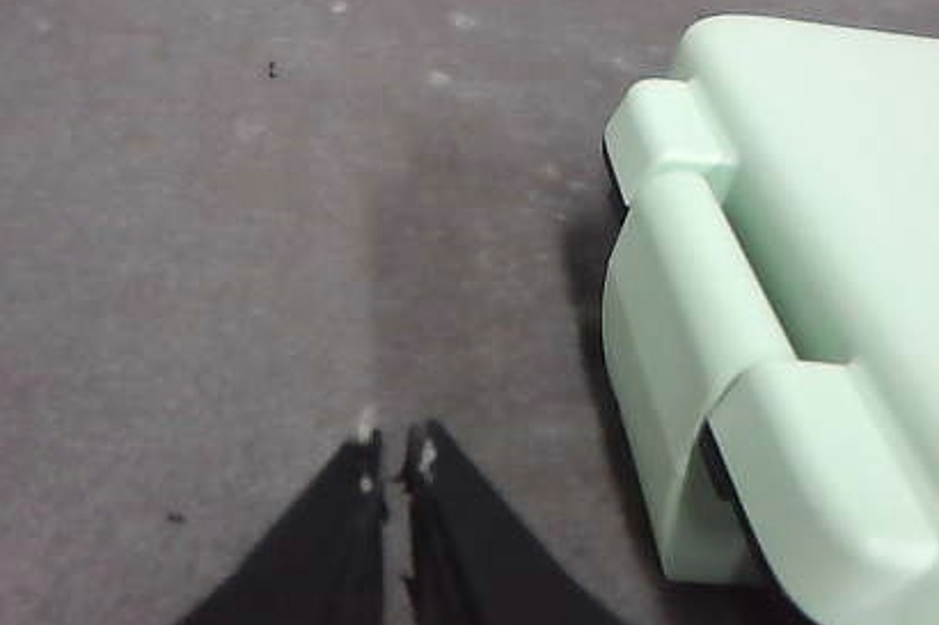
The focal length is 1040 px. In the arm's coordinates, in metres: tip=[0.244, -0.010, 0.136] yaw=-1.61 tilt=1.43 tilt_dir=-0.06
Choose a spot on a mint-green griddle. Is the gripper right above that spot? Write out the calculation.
Mint-green griddle: pixel (864, 323)
Going straight down, the gripper lands: below the picture
Error right in the picture ≈ 0.098 m
Error up in the picture ≈ 0.083 m
Picture right, in the arm's axes = (cos(yaw), sin(yaw)) = (cos(-1.61), sin(-1.61)) = (-0.039, -0.999)
Picture up, in the arm's axes = (-sin(yaw), cos(yaw)) = (0.999, -0.039)
Move = error right × picture right + error up × picture up = 0.098 × (-0.039, -0.999) + 0.083 × (0.999, -0.039) = (0.079, -0.101) m
Target = tip + move = (0.244, -0.010) + (0.079, -0.101) = (0.323, -0.111) m
Distance to move = √(0.079² + (-0.101)²) = 0.128 m
Lined up (within 0.02 m)? 0.128 ≥ 0.02, so no
